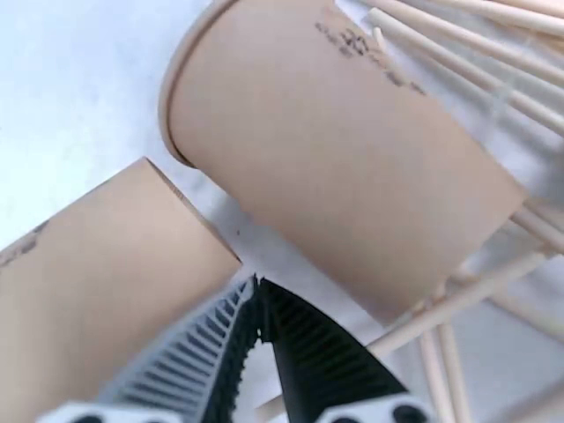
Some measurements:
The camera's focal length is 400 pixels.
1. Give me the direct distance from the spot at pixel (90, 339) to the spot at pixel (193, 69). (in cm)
7.6cm
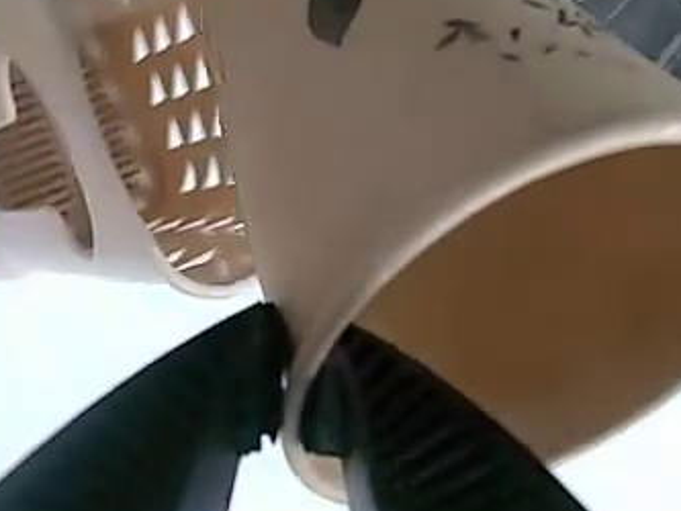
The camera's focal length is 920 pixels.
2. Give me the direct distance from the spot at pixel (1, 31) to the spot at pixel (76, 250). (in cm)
5.5cm
